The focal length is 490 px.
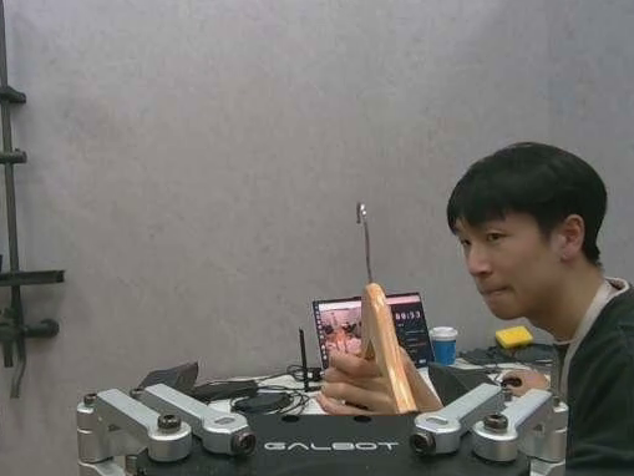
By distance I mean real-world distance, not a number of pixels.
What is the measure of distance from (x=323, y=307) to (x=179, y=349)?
507 mm

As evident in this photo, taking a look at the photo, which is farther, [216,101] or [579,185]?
[216,101]

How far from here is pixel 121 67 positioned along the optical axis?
1548mm

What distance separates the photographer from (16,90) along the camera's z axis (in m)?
1.443

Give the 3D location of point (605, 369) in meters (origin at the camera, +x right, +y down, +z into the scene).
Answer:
(0.362, 0.166, 0.621)

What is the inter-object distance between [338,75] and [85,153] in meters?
0.866

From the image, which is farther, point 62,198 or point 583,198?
point 62,198

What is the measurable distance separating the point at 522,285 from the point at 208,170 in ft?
3.711

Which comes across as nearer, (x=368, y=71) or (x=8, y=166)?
(x=8, y=166)

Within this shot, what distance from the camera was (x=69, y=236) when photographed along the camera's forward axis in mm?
1498

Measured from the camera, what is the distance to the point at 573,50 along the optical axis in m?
1.697

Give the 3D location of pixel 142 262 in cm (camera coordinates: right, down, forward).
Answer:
(-55.9, 7.9, 153.6)

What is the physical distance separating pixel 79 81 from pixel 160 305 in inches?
29.76

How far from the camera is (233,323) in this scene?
5.188 feet

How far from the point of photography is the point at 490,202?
68.6 cm

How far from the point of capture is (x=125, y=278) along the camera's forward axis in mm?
1524

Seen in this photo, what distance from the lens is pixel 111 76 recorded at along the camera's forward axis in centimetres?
154.2

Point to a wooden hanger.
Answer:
(387, 353)
